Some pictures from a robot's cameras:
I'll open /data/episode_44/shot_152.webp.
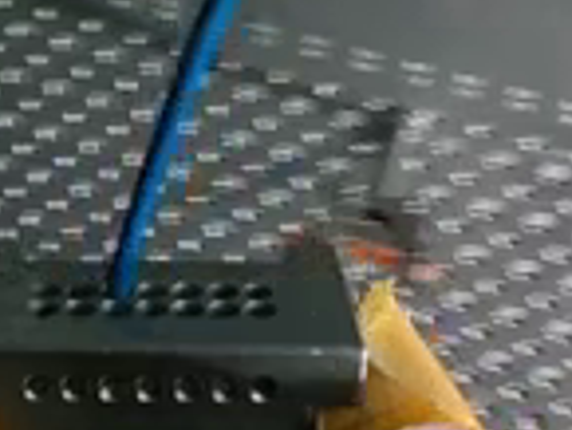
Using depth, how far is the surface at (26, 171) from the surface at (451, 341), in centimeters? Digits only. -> 19.1
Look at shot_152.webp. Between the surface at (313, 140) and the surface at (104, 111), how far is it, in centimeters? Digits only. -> 8.8
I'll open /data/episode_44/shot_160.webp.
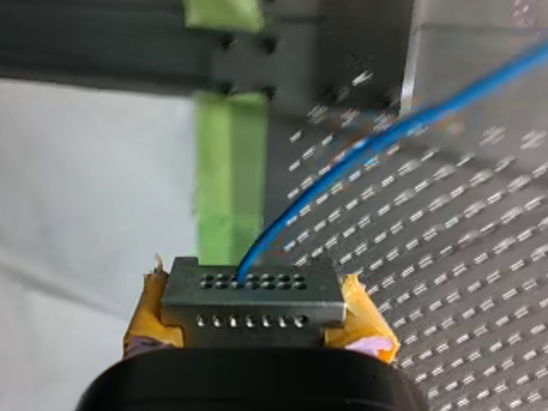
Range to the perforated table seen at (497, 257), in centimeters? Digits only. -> 31.8
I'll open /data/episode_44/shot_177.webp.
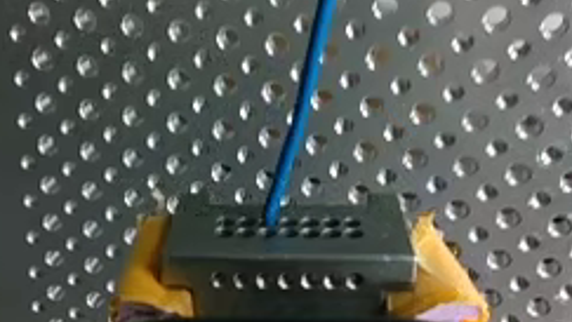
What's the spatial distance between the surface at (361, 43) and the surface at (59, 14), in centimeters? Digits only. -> 12.4
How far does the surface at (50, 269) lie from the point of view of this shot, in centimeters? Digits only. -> 34.4
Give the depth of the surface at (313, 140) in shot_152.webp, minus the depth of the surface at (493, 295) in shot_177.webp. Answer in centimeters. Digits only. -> 17.3
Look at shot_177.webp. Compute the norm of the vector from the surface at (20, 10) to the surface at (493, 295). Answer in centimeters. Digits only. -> 23.3
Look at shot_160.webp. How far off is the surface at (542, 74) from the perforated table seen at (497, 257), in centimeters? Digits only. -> 10.7
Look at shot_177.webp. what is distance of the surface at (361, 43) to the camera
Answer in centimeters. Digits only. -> 27.1
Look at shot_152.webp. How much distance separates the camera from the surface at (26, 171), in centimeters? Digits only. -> 50.4
